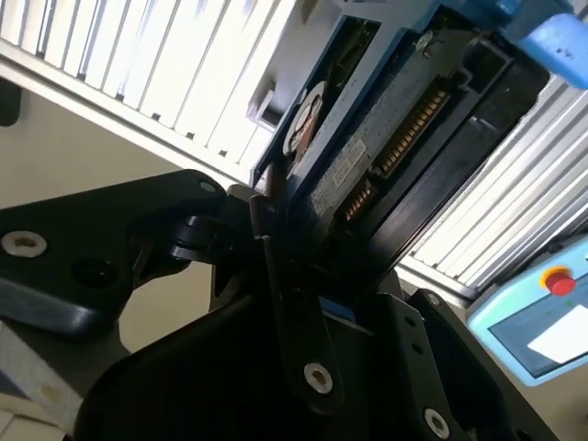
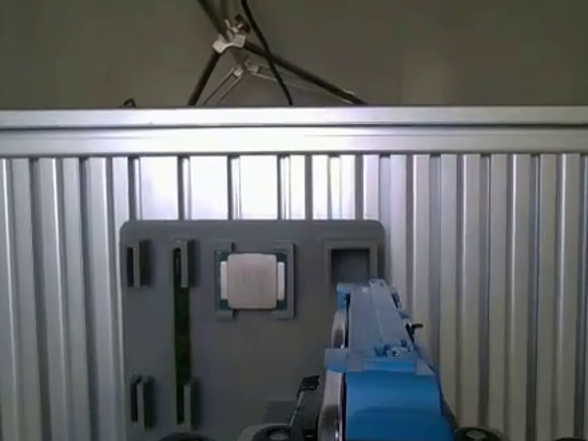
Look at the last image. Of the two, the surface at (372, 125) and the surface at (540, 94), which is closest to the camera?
The surface at (372, 125)
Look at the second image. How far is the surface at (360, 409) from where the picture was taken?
10.0cm
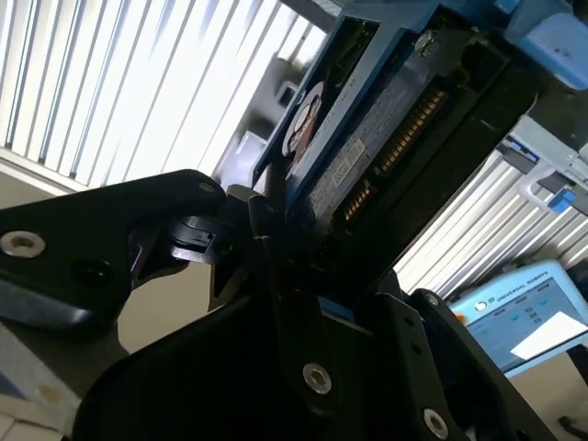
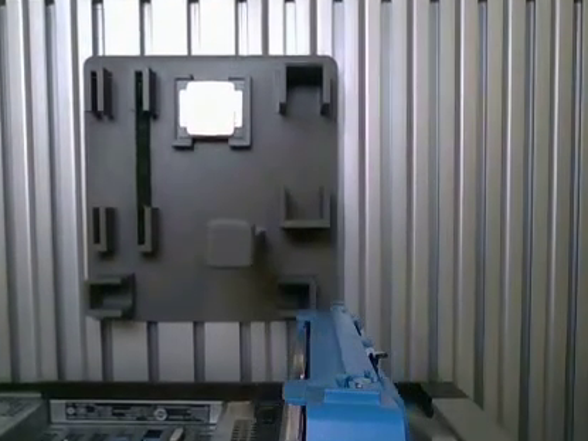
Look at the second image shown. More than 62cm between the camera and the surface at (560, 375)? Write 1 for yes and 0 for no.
0
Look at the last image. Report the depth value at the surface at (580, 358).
47.0cm
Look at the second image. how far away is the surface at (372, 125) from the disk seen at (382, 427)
34.0cm
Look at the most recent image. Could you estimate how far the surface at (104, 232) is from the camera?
43.6cm
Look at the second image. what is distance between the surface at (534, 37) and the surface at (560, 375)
99.3cm
